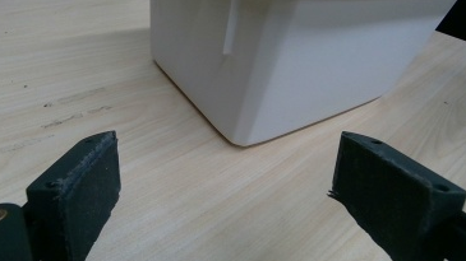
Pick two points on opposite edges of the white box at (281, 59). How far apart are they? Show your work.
Physical span ≈ 25.5 cm
Opposite edges: (155, 59), (411, 59)
Span in the image = 411 − 155 = 256 px
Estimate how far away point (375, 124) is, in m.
0.269
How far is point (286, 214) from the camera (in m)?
0.180
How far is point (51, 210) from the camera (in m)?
0.064
